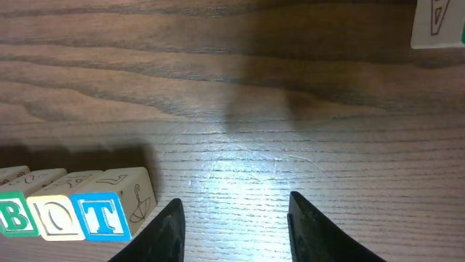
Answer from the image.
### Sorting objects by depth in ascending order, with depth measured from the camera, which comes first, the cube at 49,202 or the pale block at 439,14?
the pale block

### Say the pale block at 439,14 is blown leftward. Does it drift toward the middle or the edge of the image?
the middle

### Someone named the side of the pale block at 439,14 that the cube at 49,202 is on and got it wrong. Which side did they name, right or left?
right

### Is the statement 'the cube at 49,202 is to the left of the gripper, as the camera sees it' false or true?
true

